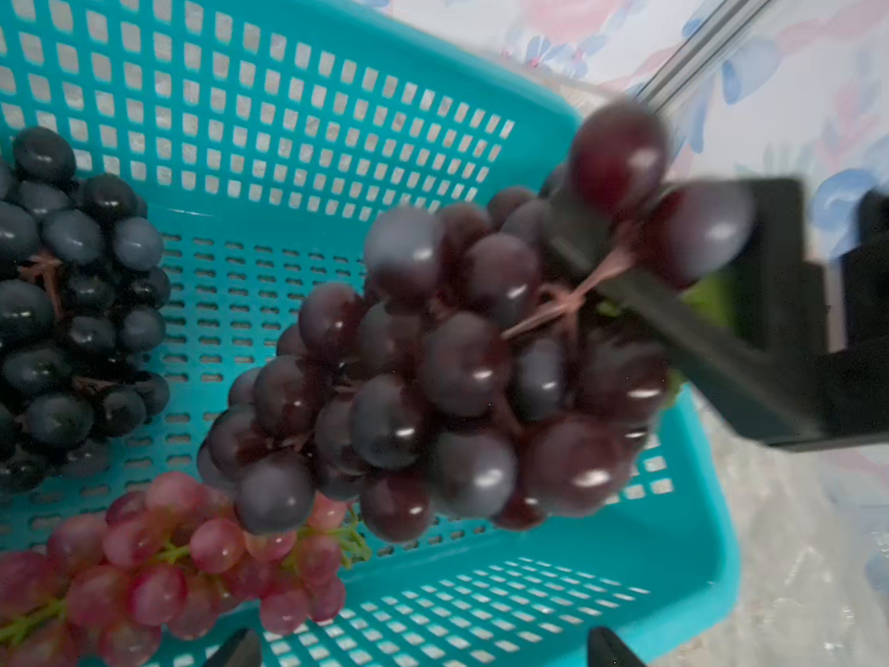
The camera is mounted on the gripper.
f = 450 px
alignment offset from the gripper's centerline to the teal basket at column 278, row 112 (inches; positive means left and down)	+2.7, -4.1
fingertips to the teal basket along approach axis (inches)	7.1
